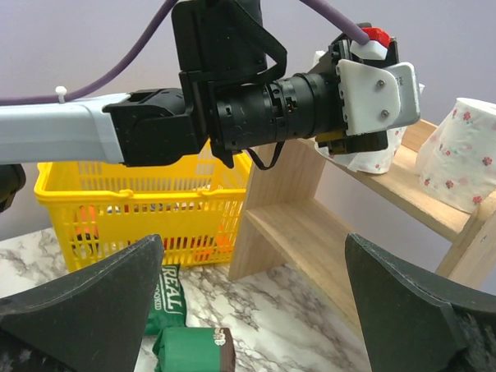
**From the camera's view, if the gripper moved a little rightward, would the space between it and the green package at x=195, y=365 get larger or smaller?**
larger

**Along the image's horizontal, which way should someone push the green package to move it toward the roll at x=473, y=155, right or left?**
right

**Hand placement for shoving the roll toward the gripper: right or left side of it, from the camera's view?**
right

